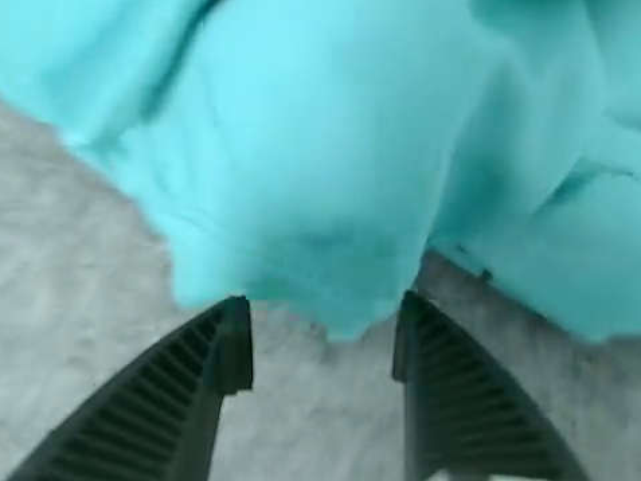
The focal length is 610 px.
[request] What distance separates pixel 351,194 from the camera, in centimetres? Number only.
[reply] 11.8
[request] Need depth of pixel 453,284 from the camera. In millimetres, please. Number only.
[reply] 165
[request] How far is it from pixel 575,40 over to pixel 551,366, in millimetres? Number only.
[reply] 87
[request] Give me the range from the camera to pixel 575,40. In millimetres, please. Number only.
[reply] 123
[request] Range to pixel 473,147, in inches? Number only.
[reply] 4.7
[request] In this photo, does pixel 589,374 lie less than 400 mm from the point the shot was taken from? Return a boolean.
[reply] True
